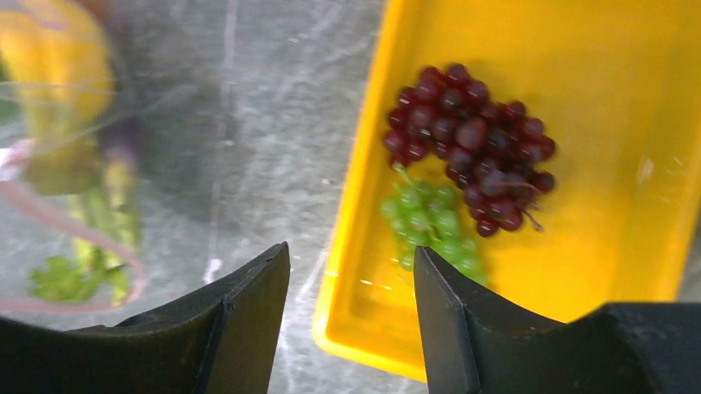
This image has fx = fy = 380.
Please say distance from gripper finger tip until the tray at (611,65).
around 30.8 centimeters
